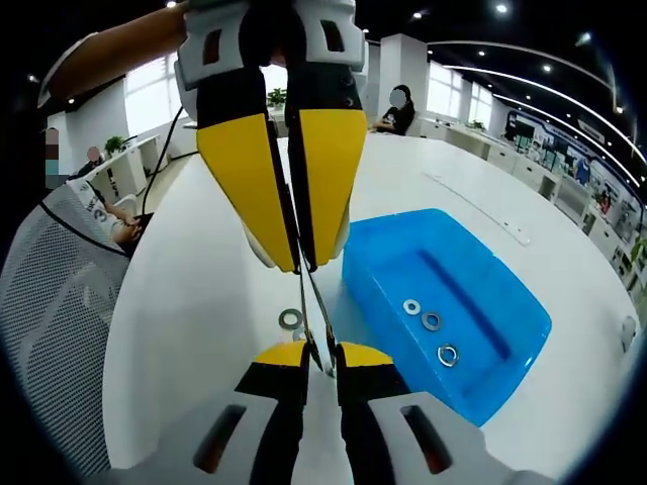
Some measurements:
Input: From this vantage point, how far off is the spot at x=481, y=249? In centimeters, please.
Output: 15.4 cm.
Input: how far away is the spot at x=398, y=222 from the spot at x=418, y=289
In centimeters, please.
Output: 6.5 cm.
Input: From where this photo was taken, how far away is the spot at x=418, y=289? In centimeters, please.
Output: 18.3 cm.
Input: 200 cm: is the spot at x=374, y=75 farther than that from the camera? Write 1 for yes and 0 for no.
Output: 1
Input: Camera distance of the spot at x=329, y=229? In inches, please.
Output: 2.5 in.
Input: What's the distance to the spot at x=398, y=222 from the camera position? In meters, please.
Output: 0.189 m.
